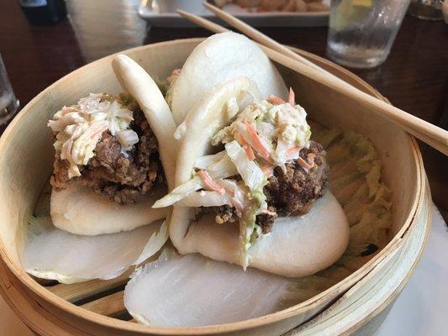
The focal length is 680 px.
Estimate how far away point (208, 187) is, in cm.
29.9
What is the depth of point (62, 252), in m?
0.326
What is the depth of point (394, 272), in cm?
29.7
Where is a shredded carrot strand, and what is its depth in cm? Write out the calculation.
Position in the image: (256, 140)
Edges: (245, 122), (266, 157)
Apparent size = √((266 - 245)² + (157 - 122)²) = 41 px
True size ≈ 1.8 cm
Depth = focal length × true size / apparent size = 680 × 1.8 / 41 = 29.9 cm
